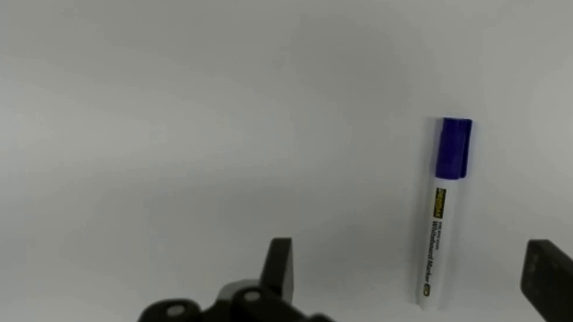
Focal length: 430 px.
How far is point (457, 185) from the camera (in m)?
0.285
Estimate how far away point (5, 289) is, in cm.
31.2
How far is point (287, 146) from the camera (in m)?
0.283
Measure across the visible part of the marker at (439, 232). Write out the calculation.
Actual size ≈ 13.5 cm
Opposite edges: (426, 310), (459, 119)
Apparent size = √((459 − 426)² + (310 − 119)²) = 194 px
